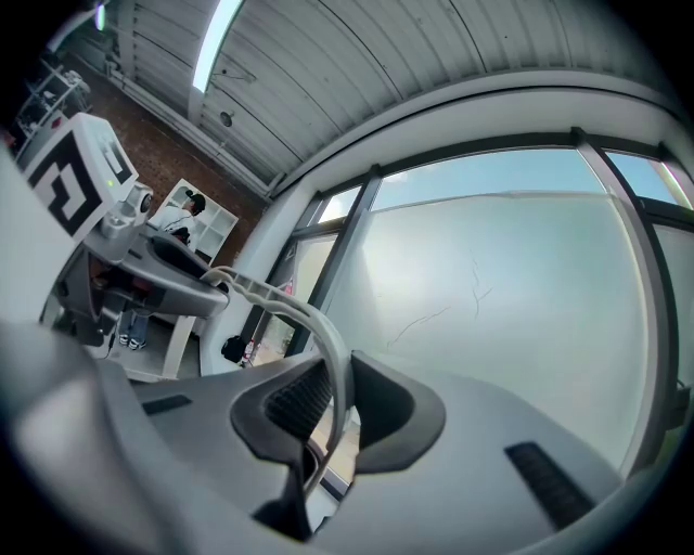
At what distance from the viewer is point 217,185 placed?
1917mm

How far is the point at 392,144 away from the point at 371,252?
0.956 metres

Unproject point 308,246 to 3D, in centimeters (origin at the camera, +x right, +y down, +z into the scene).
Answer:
(-39.9, -27.7, 170.3)

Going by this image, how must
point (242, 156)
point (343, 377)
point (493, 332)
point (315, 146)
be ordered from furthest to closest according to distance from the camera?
point (242, 156) > point (315, 146) > point (493, 332) > point (343, 377)

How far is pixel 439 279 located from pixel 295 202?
5.759 feet

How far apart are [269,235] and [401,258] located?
1.389 m

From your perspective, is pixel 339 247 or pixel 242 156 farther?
pixel 242 156

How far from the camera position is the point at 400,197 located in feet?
3.610

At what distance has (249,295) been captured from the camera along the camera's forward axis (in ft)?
0.351

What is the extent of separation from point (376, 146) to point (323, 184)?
0.852 metres

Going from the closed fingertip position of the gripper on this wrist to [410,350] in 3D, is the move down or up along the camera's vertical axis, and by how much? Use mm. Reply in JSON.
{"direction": "down", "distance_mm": 266}

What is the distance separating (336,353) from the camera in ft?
0.273

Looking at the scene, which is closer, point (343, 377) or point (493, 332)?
point (343, 377)

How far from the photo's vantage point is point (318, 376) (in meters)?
0.082

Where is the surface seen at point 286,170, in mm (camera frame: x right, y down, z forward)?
(-895, -1541, 2165)

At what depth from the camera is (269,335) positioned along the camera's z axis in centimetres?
137.3

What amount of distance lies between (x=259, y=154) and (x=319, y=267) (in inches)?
81.12

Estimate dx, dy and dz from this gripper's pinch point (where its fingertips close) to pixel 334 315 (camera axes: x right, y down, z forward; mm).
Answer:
(-62, 207, 850)

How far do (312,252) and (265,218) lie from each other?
47.59 inches

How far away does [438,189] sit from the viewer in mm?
904

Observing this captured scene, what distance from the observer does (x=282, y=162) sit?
200.8cm

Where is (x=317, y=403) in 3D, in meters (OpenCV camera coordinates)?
(-0.017, 0.079, 0.082)

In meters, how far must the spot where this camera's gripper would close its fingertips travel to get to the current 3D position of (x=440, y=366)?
0.610

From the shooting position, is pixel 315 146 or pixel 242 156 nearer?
pixel 315 146

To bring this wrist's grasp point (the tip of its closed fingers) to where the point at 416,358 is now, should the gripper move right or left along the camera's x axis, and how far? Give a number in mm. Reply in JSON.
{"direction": "right", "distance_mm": 287}

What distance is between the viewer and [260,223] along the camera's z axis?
86.67 inches

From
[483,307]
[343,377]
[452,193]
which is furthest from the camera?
[452,193]
